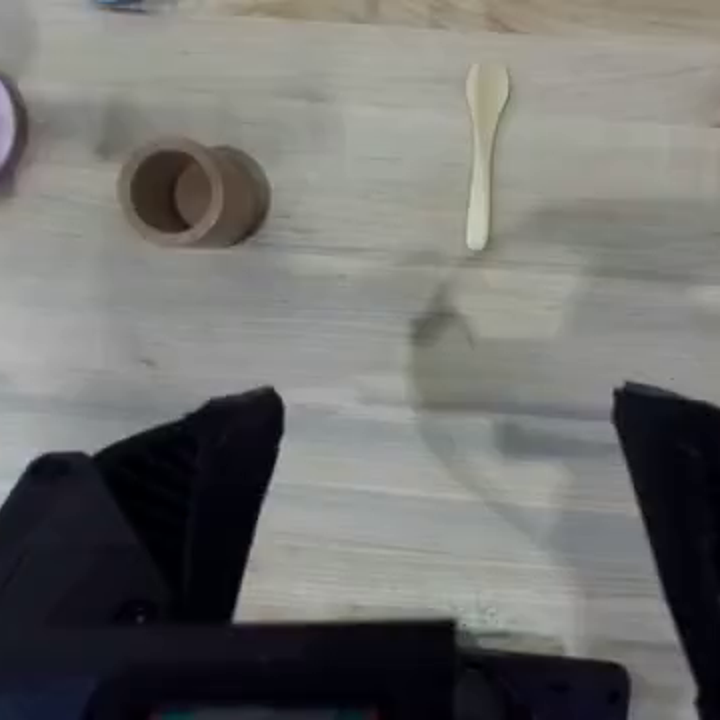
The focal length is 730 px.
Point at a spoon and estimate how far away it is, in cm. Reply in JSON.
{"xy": [483, 149], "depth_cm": 43.1}
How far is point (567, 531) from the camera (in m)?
0.459
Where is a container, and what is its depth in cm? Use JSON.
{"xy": [191, 195], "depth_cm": 44.4}
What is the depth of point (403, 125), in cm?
43.4
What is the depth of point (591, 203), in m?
0.434
